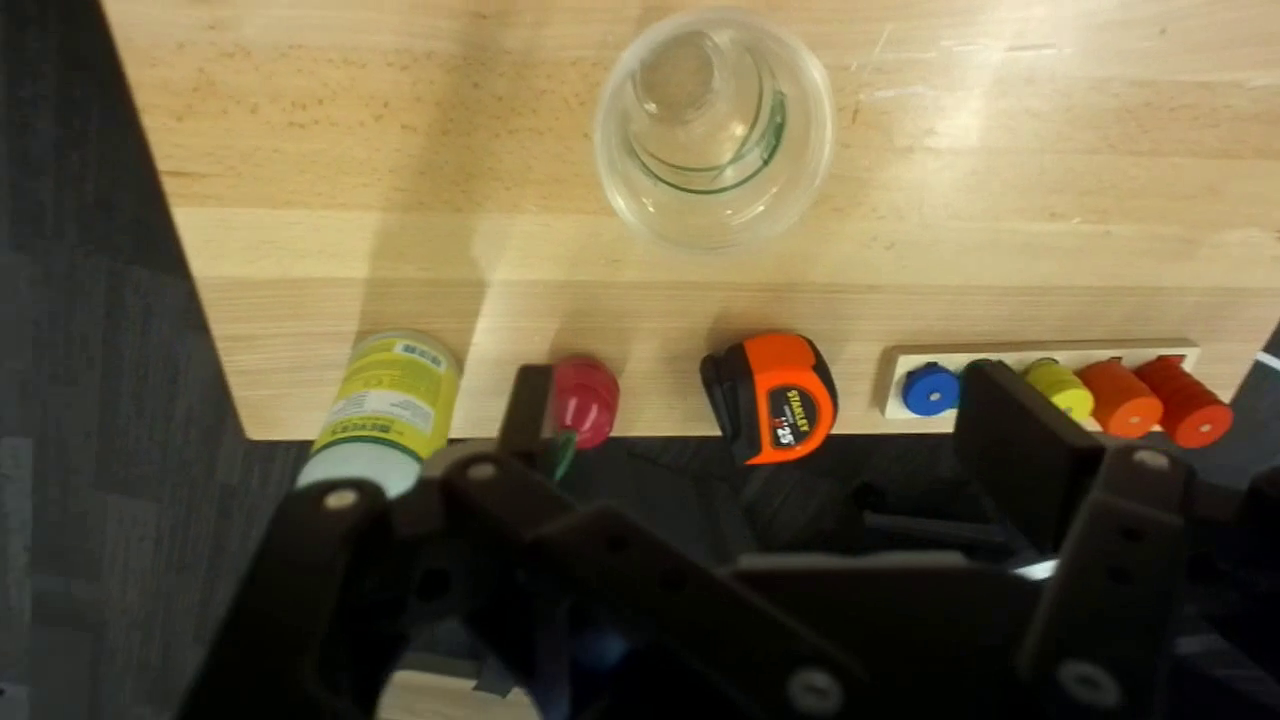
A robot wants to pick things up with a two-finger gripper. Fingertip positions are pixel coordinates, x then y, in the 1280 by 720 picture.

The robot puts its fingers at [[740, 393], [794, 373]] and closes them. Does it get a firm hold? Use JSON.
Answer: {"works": false, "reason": "too_narrow"}

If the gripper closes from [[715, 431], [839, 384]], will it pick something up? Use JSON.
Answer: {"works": true}

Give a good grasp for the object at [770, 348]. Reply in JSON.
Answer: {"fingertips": [[703, 409], [836, 368]]}

